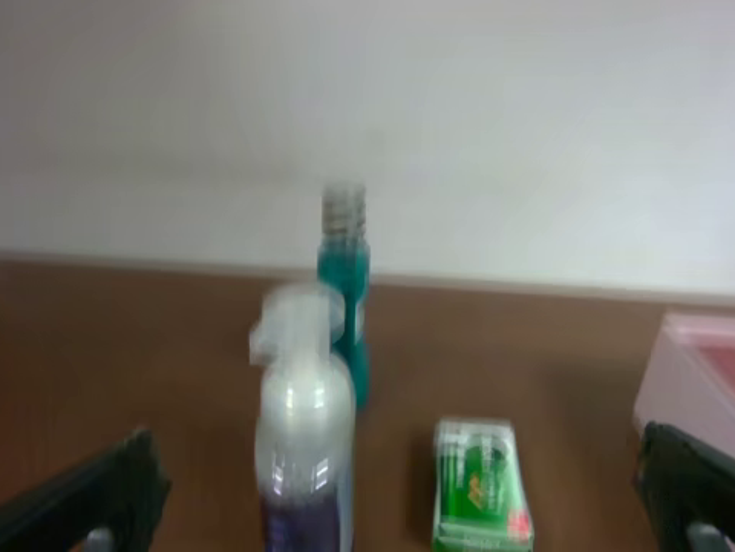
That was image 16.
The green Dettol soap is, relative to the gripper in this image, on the right.
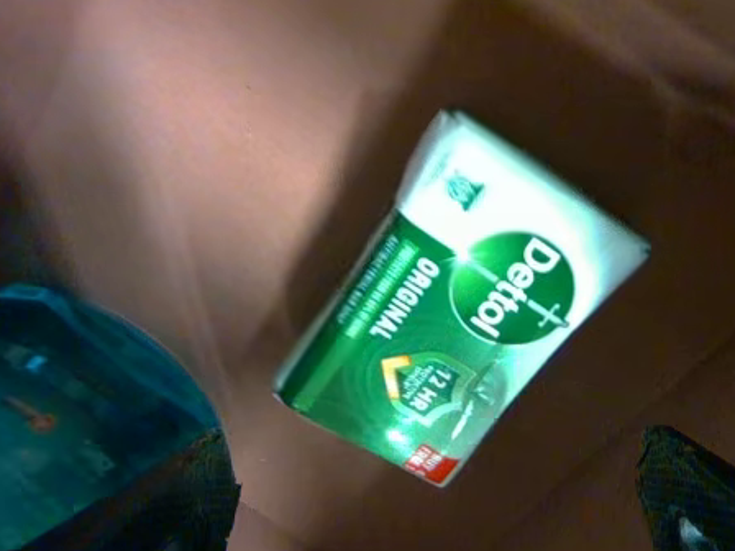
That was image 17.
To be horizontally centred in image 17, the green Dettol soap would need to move left.
